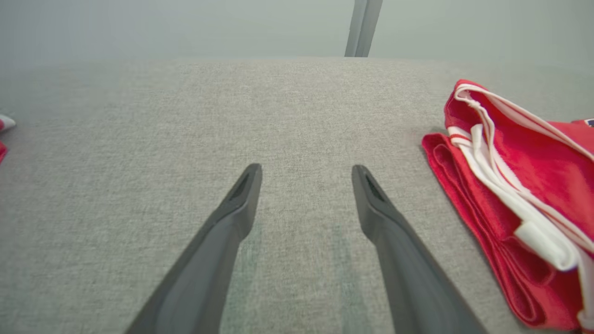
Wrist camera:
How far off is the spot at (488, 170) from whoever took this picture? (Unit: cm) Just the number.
15
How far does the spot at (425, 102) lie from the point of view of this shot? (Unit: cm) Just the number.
23
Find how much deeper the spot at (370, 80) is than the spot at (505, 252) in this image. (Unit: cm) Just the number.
14
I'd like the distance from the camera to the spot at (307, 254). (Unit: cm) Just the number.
12
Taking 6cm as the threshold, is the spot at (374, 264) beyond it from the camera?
yes
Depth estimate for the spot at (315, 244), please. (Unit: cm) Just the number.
12
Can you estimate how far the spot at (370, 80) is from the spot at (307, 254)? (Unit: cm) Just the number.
22
